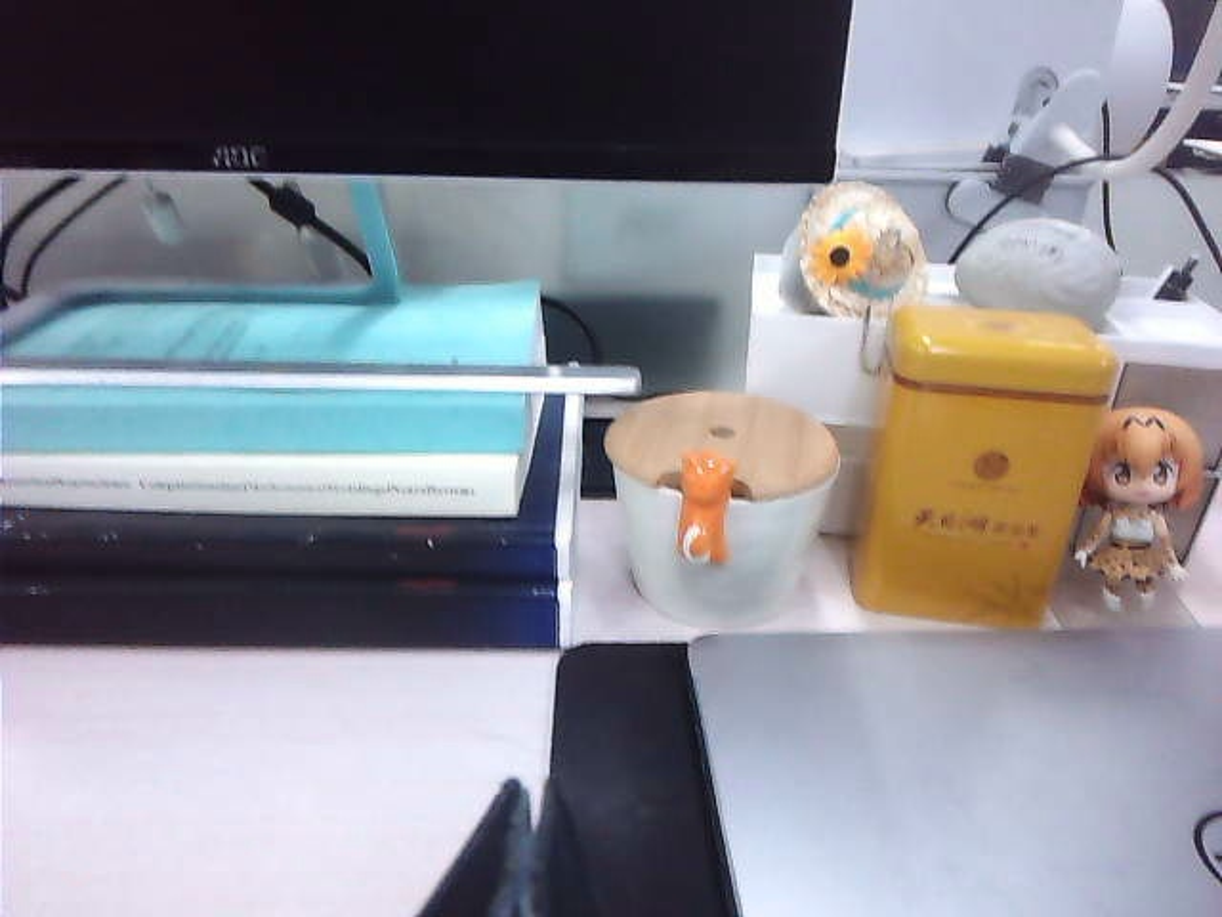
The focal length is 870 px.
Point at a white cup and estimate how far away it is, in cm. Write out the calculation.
Location: (720, 509)
Endpoints: (623, 510), (823, 510)
Size in pixels = 823 - 623 = 200 px
Physical size ~ 8.5 cm
Depth = focal length * physical size / size in pixels = 870 * 8.5 / 200 = 37.0 cm
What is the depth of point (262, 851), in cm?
28.0
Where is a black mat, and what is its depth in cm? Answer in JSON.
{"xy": [621, 767], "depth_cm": 31.3}
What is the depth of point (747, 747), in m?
0.296
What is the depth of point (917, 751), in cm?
29.6
